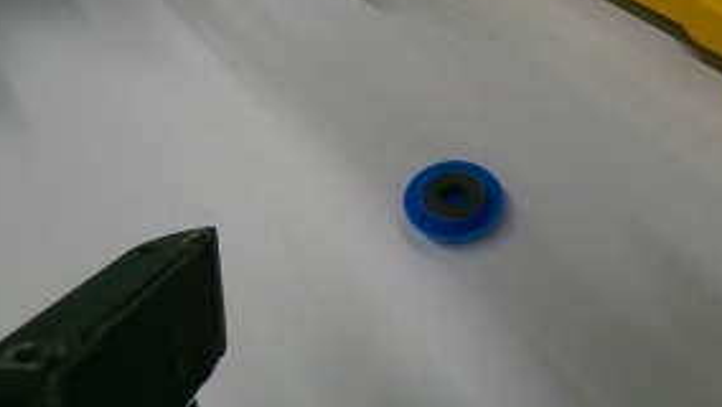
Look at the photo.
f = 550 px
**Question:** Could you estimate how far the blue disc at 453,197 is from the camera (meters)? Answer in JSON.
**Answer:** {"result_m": 0.166}

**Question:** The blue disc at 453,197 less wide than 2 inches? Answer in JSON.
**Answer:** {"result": true}

